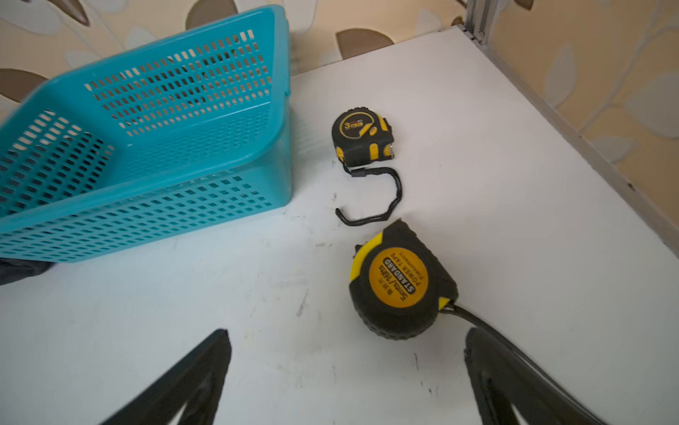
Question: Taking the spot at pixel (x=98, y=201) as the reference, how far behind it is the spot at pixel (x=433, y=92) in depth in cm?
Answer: 14.1 centimetres

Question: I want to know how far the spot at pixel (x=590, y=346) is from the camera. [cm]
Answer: 15.5 centimetres

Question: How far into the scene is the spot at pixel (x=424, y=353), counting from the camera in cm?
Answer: 16.9 centimetres

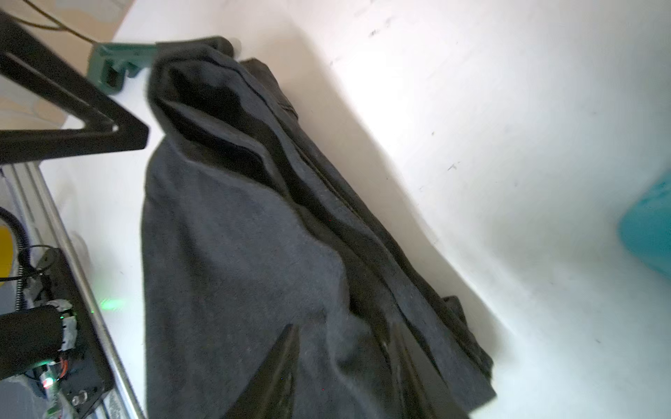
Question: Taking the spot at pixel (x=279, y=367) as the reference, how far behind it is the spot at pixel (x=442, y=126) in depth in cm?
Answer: 10.3 centimetres

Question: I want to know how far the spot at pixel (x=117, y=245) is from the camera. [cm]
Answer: 27.1 centimetres

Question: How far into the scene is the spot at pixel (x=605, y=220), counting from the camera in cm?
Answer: 14.1 centimetres

